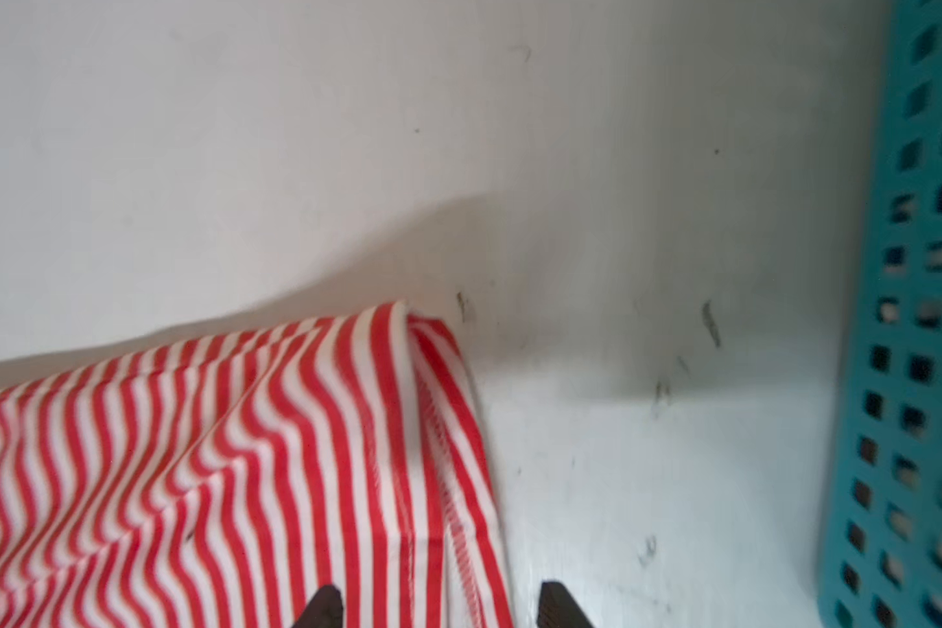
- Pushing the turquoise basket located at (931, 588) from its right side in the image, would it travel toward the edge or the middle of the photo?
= the middle
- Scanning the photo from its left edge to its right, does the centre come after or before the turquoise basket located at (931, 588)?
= before
